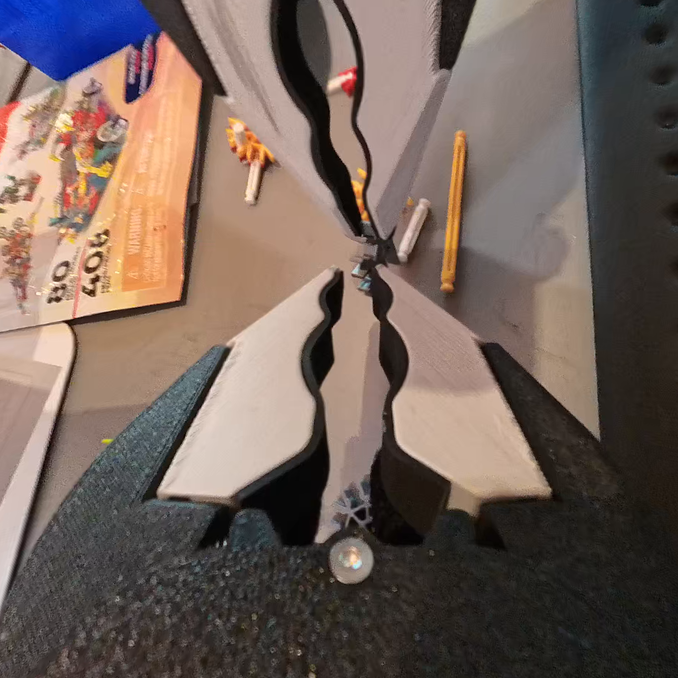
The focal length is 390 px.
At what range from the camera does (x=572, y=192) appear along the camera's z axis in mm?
166

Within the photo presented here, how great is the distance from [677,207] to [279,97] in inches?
5.65

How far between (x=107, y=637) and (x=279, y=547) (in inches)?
0.81

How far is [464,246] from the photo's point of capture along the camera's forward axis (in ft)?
0.59

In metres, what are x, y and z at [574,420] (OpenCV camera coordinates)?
(0.047, 0.016, 0.076)

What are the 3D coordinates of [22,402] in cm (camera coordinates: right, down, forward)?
(-13.6, 2.6, 17.8)

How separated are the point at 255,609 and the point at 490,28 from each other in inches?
10.85

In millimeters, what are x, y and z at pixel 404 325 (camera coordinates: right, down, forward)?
(17, -4, 101)

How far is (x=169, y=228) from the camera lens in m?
0.24

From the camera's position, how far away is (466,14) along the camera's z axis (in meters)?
0.08

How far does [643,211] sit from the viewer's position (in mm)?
136

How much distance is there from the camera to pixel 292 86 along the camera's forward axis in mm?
100

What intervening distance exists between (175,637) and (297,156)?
113 mm

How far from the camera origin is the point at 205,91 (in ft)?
0.93

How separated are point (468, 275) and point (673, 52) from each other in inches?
4.75

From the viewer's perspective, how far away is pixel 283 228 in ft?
0.73

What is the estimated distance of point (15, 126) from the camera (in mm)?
366

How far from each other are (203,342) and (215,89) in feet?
0.47
